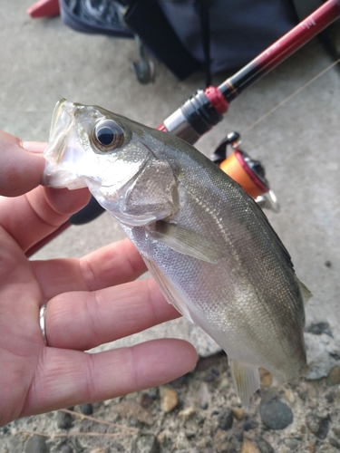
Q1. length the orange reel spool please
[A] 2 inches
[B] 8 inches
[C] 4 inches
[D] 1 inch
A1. A

